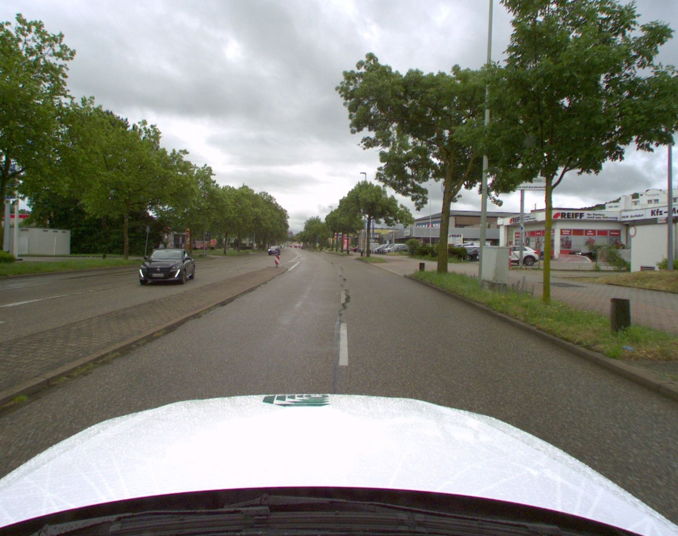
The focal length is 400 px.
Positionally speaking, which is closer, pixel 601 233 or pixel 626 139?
pixel 626 139

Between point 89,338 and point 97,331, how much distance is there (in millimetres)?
548

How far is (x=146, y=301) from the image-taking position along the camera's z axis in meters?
9.55

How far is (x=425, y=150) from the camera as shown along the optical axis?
63.4 feet

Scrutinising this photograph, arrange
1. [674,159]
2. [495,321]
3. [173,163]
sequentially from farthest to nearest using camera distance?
[173,163], [674,159], [495,321]

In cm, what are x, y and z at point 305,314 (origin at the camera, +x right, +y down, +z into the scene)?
(-80, 101, 890)

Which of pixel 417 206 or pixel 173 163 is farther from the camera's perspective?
pixel 173 163

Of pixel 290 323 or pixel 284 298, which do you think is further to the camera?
pixel 284 298

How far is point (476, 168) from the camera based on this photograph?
1771 cm

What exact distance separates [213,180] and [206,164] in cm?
366

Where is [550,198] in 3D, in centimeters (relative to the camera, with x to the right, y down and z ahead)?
(443, -148, 913)

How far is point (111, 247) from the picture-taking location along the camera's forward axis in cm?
4396

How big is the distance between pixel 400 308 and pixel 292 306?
2.64 metres

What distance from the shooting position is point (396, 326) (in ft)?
25.8

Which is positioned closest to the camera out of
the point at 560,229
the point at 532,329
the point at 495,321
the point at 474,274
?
the point at 532,329

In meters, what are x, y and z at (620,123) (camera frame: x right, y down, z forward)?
(5.02, -2.61, 7.82)

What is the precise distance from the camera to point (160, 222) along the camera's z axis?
46.6 m

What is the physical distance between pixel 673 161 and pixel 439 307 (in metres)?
13.1

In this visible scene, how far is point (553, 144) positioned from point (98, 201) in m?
35.0

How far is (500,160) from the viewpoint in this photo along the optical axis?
9.77 m

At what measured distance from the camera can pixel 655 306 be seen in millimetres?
10586

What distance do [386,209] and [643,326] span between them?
1479 inches

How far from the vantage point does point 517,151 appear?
9.05m
